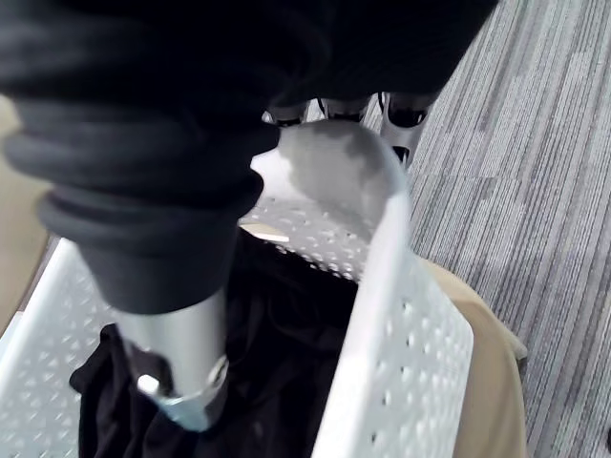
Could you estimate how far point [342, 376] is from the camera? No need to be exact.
approximately 9 centimeters
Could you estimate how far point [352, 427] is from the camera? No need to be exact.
approximately 8 centimeters
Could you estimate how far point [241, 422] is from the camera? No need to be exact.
approximately 14 centimeters
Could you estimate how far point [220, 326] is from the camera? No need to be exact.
approximately 8 centimeters
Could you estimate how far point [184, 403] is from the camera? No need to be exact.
approximately 8 centimeters
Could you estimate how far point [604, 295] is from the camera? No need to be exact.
approximately 41 centimeters
